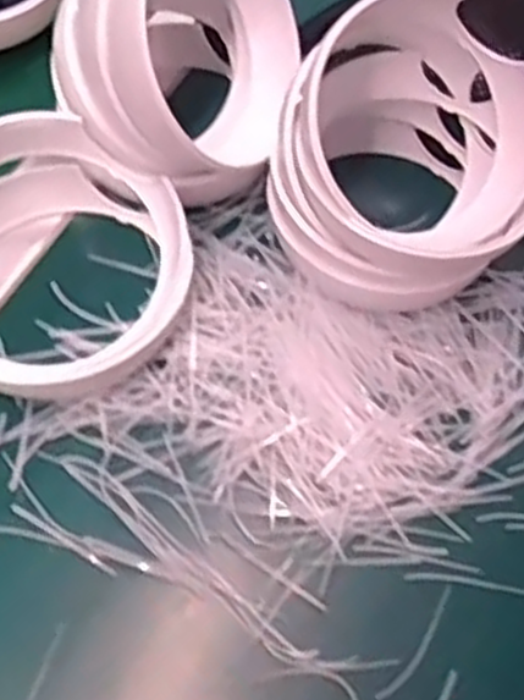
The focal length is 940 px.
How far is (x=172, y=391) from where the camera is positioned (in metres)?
0.42

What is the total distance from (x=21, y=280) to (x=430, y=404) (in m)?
0.20

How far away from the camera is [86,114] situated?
16.84 inches

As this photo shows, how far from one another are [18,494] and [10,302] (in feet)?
0.30

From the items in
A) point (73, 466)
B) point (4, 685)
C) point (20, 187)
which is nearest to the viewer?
point (4, 685)

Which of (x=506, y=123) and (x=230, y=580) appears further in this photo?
(x=506, y=123)

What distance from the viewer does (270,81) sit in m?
0.48

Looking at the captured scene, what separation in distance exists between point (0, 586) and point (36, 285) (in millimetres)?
137

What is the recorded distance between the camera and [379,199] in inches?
20.20

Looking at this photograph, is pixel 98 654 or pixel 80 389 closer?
pixel 98 654

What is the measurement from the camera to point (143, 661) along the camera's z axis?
1.220 ft

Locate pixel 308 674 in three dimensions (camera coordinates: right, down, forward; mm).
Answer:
(18, 119, 371)

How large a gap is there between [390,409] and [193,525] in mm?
97

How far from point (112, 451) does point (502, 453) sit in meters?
0.17

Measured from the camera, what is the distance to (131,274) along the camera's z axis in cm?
45.6

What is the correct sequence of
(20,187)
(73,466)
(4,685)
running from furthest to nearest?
(20,187)
(73,466)
(4,685)

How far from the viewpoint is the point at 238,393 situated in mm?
422

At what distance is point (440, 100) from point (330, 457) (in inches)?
7.33

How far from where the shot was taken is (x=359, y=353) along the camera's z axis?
1.421ft

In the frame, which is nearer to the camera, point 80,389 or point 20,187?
point 80,389

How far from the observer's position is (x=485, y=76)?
0.43m

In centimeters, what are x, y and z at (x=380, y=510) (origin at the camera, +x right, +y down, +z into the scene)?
(5.0, 6.5, 40.0)

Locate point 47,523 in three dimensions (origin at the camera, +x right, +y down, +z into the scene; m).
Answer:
(-0.084, 0.067, 0.396)
